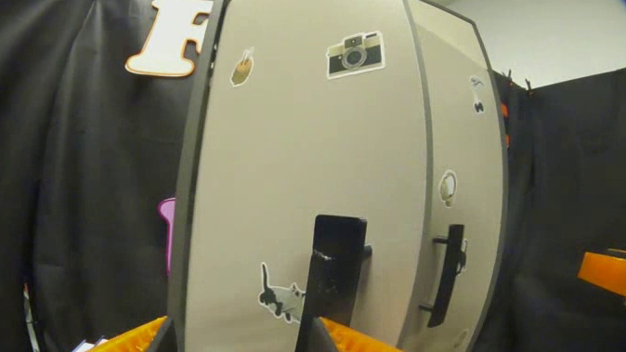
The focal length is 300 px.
Which of these two is further from the camera: the surface at 31,121, the surface at 57,232? Format: JSON
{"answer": "surface at 57,232"}
Give me the range from the camera to the surface at 182,277. (in centimetres) Roughly is fine. Format: JSON
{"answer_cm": 29}
How far from the camera would you say the surface at 242,2 is, in centimetres? Roughly is fine. Format: JSON
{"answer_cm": 33}
